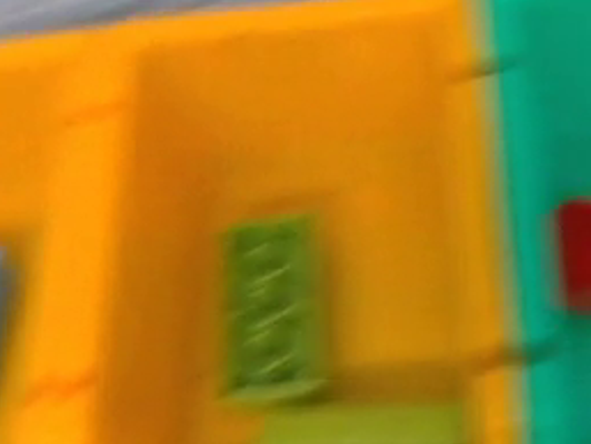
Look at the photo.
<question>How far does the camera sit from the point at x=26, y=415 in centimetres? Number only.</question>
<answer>24.5</answer>
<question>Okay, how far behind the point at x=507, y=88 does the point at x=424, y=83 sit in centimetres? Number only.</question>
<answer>4.8</answer>
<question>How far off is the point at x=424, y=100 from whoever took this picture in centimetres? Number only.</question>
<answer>31.3</answer>
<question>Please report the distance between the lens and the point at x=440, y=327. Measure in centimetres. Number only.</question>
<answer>30.7</answer>
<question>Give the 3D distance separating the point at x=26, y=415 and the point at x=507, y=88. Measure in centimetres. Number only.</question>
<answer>16.1</answer>
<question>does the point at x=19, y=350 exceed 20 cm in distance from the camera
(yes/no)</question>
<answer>yes</answer>
